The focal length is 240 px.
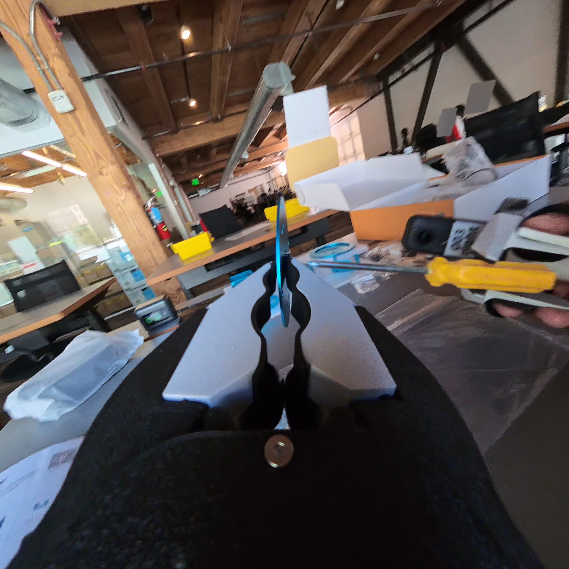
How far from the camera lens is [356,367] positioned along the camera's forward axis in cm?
7.2

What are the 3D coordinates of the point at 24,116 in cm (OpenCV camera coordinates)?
(-291.1, -188.6, 267.2)

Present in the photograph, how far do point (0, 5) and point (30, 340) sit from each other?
2.435 meters

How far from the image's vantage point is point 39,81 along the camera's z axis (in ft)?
6.032

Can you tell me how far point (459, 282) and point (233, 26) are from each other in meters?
4.718

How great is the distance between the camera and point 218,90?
4769mm

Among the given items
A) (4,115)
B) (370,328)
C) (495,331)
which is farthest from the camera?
(4,115)

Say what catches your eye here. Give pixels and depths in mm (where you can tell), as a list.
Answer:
- blue ring (332, 250)
- thin blue metal disc (282, 246): 130 mm
- screwdriver (489, 275): 138 mm
- white plastic bag (70, 372): 369 mm
- table (461, 354): 234 mm

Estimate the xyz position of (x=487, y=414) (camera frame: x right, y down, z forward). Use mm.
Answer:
(153, 98, 180)

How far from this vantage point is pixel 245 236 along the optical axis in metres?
1.544

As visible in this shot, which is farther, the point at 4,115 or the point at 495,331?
the point at 4,115

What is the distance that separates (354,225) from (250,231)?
3.724 feet

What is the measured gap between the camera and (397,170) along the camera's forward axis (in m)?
0.855

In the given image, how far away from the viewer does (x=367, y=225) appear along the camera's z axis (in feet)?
2.103

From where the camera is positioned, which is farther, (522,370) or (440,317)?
(440,317)

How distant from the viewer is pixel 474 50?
4.803m

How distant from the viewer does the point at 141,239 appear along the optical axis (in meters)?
2.322

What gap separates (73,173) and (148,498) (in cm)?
468.2
